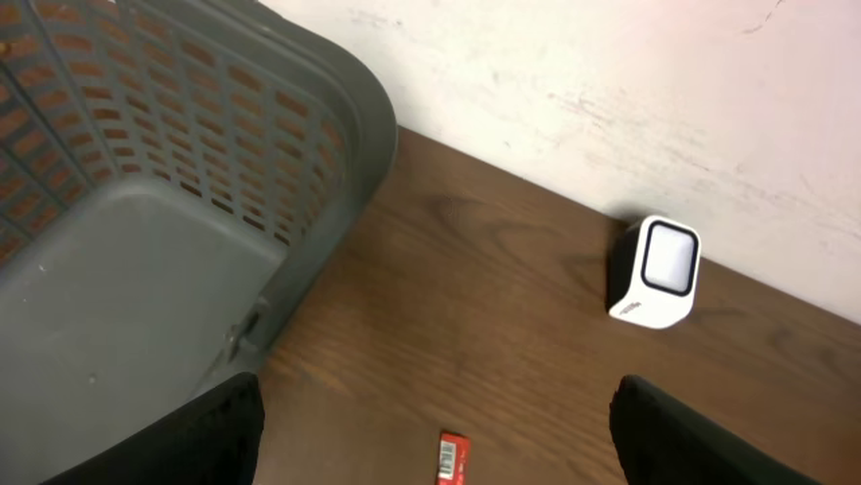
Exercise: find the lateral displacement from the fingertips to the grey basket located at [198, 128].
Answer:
20.4cm to the left
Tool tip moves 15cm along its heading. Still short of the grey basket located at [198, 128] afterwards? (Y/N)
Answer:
Y
